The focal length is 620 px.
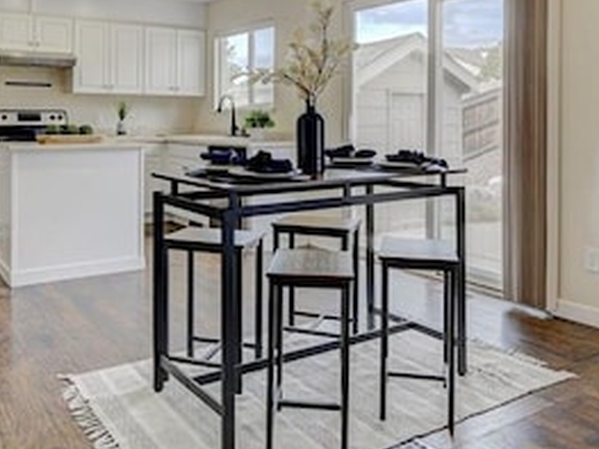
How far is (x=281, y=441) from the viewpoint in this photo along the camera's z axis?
2.34 metres

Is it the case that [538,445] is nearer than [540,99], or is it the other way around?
[538,445]

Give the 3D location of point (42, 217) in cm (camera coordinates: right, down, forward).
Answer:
(-183, -7, 428)

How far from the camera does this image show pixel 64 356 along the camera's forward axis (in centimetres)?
306

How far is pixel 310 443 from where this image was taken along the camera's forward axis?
2.33 m

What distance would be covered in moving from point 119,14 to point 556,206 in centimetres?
512

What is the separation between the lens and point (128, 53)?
266 inches

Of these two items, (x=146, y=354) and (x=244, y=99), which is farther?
(x=244, y=99)

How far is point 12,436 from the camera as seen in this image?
2305 mm

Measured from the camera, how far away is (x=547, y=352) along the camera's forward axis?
3.31 metres

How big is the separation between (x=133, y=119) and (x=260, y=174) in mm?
5270

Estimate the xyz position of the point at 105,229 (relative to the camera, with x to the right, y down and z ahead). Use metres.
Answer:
(-1.47, 0.01, 4.59)

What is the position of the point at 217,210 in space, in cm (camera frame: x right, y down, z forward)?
(-29, -6, 216)

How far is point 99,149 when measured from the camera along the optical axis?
14.6 ft

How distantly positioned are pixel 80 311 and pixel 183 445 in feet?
5.73

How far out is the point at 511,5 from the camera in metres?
3.82

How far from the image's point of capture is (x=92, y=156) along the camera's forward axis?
4459 millimetres

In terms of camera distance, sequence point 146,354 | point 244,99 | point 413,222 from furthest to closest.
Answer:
point 244,99 → point 413,222 → point 146,354

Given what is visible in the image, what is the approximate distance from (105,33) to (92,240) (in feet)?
10.2

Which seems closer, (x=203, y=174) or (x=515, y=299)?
(x=203, y=174)

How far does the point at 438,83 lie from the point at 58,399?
3294mm

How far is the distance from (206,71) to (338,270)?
5.64 meters

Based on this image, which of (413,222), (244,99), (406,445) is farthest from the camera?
(244,99)
